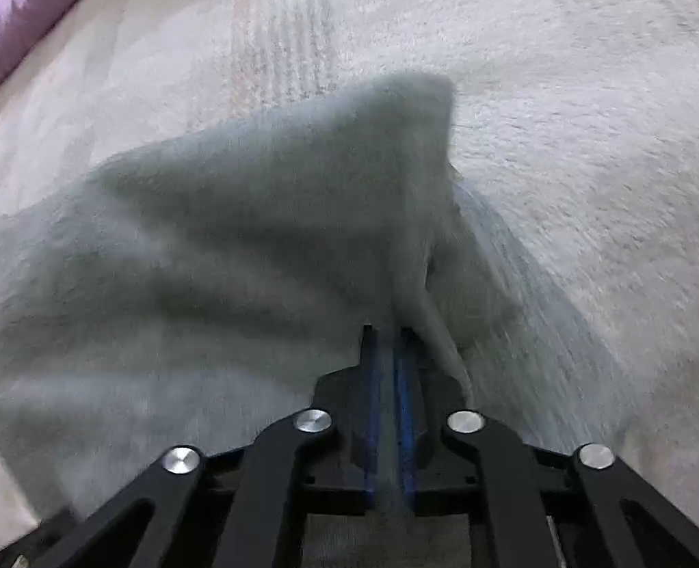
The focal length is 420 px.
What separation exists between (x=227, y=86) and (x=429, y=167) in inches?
6.88

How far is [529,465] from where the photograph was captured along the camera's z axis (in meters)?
0.067

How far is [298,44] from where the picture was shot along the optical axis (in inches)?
8.50

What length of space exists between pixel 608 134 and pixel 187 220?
171 mm

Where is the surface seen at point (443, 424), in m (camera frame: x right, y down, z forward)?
(0.019, 0.030, 0.083)

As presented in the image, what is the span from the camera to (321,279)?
5.48 inches

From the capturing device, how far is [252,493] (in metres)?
0.066

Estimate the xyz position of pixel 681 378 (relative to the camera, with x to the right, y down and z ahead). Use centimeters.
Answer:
(12.3, 4.0, 12.0)

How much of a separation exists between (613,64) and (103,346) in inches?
10.23

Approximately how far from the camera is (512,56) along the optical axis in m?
0.164

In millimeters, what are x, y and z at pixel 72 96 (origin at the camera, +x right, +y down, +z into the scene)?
(-289, -180, 332)

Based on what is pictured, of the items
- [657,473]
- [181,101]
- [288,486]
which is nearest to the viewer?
[288,486]

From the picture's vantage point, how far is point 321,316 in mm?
142

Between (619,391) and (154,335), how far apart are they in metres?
0.179

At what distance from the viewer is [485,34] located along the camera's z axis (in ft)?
0.562

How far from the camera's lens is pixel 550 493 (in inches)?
2.65

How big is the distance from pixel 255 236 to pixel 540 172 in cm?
11.4

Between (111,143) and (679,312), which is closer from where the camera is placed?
(679,312)

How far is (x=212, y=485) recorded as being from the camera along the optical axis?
2.92 inches

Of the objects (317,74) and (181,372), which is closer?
(181,372)

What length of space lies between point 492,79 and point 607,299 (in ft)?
0.357

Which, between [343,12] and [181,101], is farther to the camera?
[181,101]

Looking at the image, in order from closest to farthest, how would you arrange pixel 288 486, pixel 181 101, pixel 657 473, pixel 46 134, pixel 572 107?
pixel 288 486
pixel 657 473
pixel 572 107
pixel 181 101
pixel 46 134
